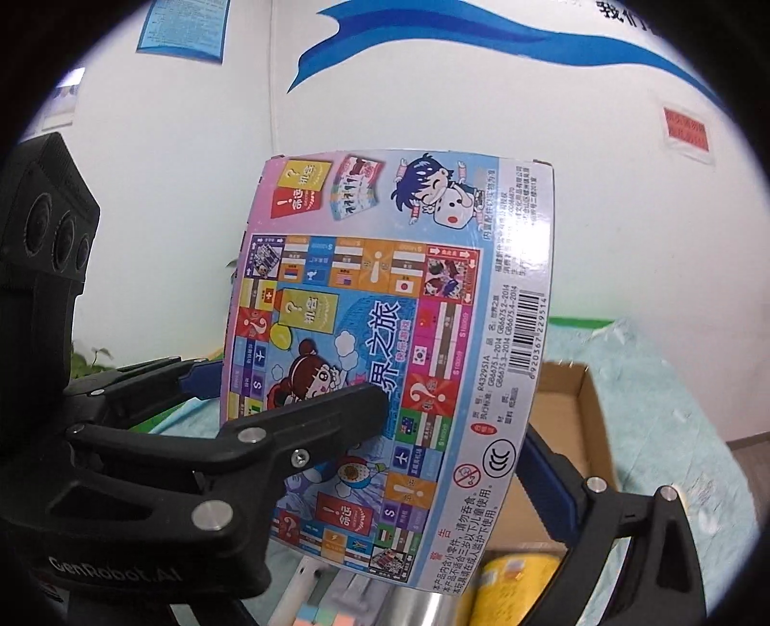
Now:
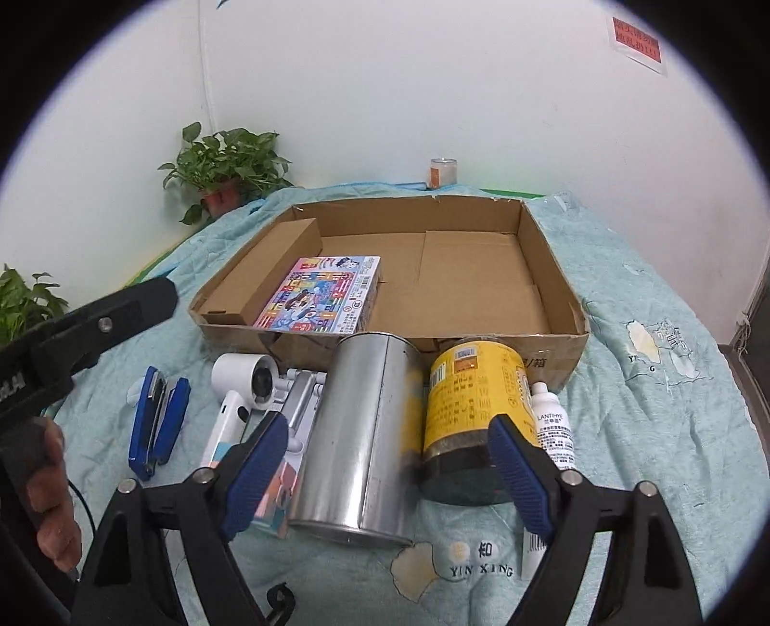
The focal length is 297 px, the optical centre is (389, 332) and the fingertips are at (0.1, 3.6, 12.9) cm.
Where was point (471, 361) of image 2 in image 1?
[517, 574]
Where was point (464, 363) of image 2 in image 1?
[511, 574]
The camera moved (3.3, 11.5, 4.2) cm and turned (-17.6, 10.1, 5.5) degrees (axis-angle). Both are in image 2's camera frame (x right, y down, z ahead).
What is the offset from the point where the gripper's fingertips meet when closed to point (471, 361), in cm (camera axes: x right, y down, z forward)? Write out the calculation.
Same point in image 1: (517, 574)
Lens distortion: too large to triangulate
Depth ≈ 20.8 cm
Right of the camera ≈ 5.9 cm
Down from the camera ≈ 2.1 cm
Offset = (right, down, depth) − fingertips = (5.9, 2.1, 20.8) − (0.1, 3.6, 12.9) = (5.8, -1.5, 7.9) cm
Between the fingers? no
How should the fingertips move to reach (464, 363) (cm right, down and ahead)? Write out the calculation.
Same point in image 1: (511, 574)
Lens distortion: too large to triangulate
Depth ≈ 21.0 cm
Right of the camera = (x − centre x) × depth ÷ focal length = (464 − 389) × 21.0 ÷ 297 = 5.3 cm
Down from the camera = (y − centre y) × depth ÷ focal length = (363 − 332) × 21.0 ÷ 297 = 2.2 cm
Offset = (right, down, depth) − fingertips = (5.3, 2.2, 21.0) − (0.1, 3.6, 12.9) = (5.2, -1.4, 8.1) cm
Between the fingers? no
